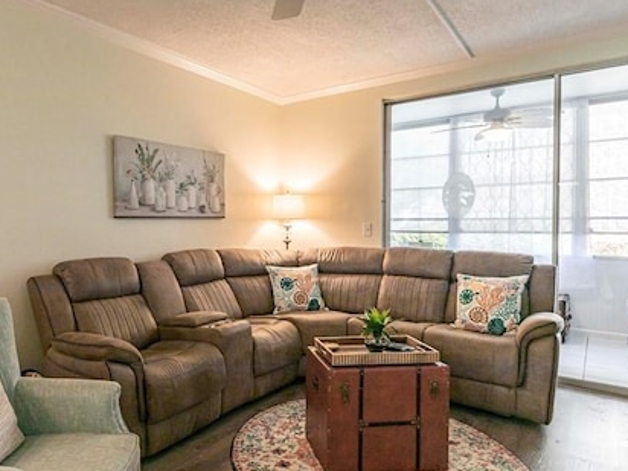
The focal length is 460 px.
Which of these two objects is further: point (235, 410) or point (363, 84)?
point (363, 84)

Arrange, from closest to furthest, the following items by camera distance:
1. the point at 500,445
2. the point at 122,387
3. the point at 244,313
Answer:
1. the point at 122,387
2. the point at 500,445
3. the point at 244,313

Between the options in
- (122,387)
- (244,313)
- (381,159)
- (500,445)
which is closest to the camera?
(122,387)

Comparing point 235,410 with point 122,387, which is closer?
point 122,387

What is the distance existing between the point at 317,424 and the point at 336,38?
269 cm

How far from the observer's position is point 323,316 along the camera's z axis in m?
3.72

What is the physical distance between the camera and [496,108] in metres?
4.21

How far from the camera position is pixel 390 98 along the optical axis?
14.8ft

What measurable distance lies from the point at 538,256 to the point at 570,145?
2.98 ft

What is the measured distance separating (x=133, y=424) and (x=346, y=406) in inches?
42.1

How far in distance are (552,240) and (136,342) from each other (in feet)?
10.9

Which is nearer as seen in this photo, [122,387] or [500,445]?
[122,387]

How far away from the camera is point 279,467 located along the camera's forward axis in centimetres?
229

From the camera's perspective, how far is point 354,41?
3.57m

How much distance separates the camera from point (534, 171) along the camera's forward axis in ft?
13.3

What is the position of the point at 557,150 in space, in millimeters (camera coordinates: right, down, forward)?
(1893, -677, 3957)

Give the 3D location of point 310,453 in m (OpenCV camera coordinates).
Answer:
(-0.03, 1.16, 2.43)

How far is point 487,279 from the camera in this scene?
359 centimetres

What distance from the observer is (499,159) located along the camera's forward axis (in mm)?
4191

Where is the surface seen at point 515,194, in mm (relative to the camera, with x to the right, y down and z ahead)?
(1657, -344, 4124)

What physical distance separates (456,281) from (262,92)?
264 centimetres

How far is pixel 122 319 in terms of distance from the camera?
2.80m

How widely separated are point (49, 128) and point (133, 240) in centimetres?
101
